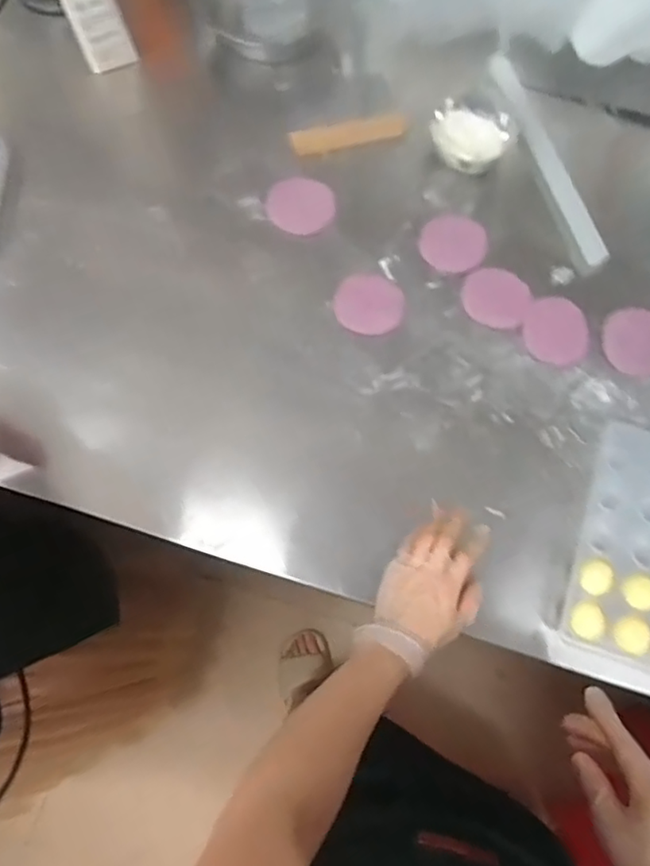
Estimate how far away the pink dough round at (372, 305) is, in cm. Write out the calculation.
Edges: (332, 305), (405, 305)
Physical size ~ 8.7 cm
Size in the image = 405 - 332 = 73 px
Focal length ~ 610 px
Distance from the camera = focal length * physical size / size in the image = 610 * 8.7 / 73 = 72.7 cm
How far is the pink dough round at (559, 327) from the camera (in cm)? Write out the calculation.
Edges: (556, 296), (556, 366)
Physical size ~ 8.3 cm
Size in the image = 366 - 296 = 70 px
Distance from the camera = focal length * physical size / size in the image = 610 * 8.3 / 70 = 72.3 cm
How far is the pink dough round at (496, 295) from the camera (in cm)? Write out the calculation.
Edges: (461, 298), (533, 298)
Physical size ~ 8.6 cm
Size in the image = 533 - 461 = 72 px
Distance from the camera = focal length * physical size / size in the image = 610 * 8.6 / 72 = 72.9 cm
